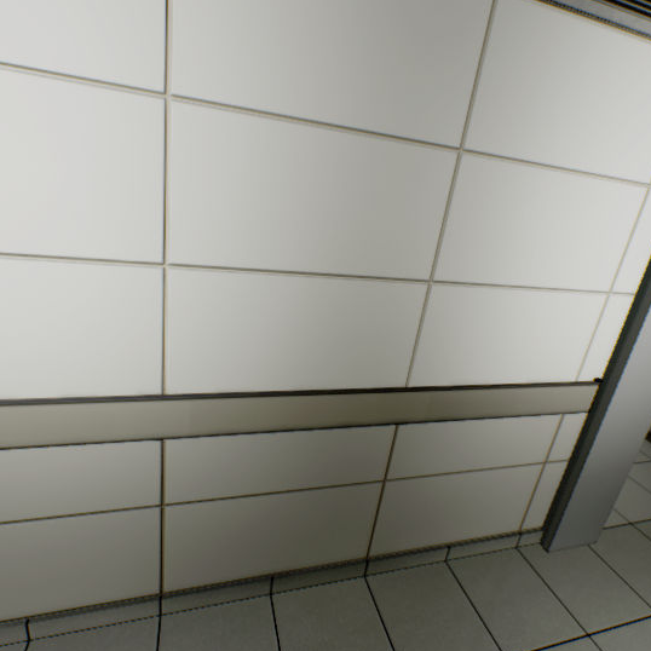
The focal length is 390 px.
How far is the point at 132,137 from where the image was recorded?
3.57ft

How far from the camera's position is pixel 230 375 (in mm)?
1470

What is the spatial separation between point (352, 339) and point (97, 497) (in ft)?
3.79

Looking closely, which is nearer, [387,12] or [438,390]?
[387,12]

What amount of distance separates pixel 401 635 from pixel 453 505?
0.64 metres

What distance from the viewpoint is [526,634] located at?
1.97 meters

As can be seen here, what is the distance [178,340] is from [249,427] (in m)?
0.44

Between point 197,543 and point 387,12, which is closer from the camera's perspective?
point 387,12

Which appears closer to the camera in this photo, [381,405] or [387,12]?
[387,12]

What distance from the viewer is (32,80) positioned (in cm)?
98

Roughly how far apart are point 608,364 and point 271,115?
2.07 metres

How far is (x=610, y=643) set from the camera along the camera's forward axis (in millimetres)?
1994

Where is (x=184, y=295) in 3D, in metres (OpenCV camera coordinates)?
(-0.48, -0.10, 1.31)

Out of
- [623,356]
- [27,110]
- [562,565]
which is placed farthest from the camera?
[562,565]

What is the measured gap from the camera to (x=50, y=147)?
104 cm

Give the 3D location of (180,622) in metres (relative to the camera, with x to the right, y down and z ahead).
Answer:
(-0.65, 1.32, 1.78)

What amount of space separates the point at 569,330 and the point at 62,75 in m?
2.21

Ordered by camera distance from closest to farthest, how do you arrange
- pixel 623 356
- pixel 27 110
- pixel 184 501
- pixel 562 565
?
pixel 27 110
pixel 184 501
pixel 623 356
pixel 562 565

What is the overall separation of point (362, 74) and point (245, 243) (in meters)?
0.66

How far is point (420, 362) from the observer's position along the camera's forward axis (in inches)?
67.5

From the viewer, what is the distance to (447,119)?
134 cm

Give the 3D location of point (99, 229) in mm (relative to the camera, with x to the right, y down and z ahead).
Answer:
(-689, -295, 1154)

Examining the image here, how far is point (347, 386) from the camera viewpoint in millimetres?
1648
